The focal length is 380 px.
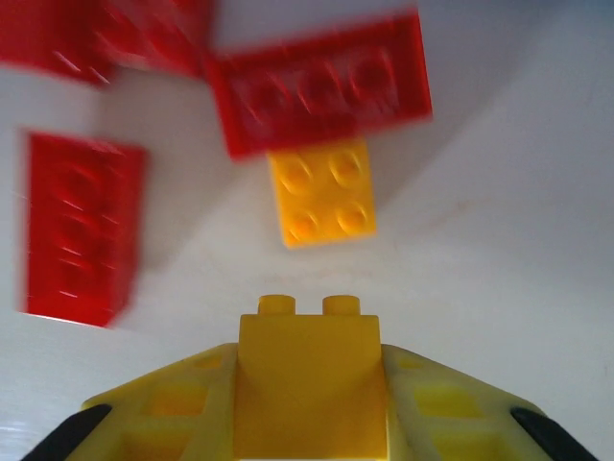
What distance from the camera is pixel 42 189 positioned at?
4.84 inches

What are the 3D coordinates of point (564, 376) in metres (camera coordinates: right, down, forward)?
(0.110, 0.062, 0.159)

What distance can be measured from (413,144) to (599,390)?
134 millimetres

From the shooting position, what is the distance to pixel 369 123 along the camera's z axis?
0.12 m

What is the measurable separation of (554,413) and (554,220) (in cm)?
8.7

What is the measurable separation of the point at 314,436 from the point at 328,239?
62mm

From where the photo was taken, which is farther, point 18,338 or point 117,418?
point 18,338

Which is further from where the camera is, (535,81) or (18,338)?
(18,338)

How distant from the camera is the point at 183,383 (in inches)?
2.82

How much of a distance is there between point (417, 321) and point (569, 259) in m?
0.06

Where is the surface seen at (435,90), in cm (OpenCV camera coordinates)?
(4.7, -5.0, 13.4)

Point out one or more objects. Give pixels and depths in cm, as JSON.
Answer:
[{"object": "yellow brick", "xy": [307, 370], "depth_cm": 8.4}]

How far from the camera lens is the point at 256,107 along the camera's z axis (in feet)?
0.38

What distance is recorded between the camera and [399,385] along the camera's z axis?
2.85 inches

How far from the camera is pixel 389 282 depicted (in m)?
0.15

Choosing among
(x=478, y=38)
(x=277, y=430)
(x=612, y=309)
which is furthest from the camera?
(x=612, y=309)

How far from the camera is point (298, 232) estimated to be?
4.95 inches

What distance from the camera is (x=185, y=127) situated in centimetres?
13.9
